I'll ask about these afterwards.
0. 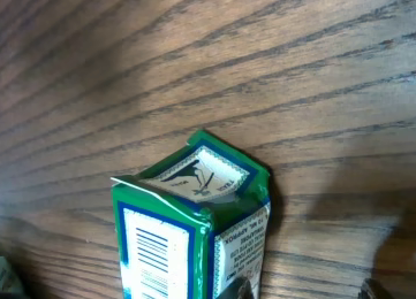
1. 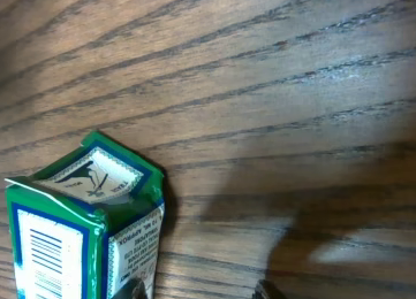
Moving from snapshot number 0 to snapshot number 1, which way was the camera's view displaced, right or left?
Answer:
right
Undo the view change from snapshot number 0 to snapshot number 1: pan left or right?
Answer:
left
